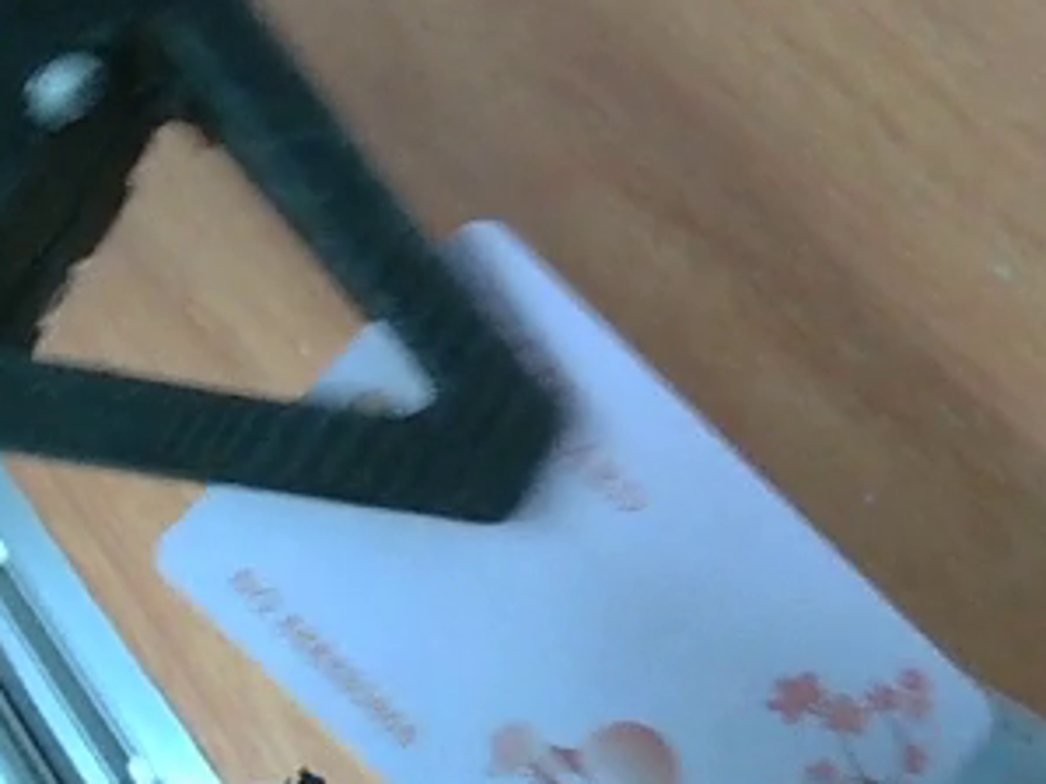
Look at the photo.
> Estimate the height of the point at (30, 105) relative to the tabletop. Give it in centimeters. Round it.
19 cm
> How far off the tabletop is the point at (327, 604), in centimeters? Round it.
14 cm
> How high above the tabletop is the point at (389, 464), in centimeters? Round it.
15 cm
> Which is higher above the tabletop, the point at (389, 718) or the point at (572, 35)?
The point at (389, 718)
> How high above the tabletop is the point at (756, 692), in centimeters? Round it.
12 cm
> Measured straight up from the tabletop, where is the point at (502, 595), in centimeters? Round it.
14 cm
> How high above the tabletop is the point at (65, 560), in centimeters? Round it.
0 cm
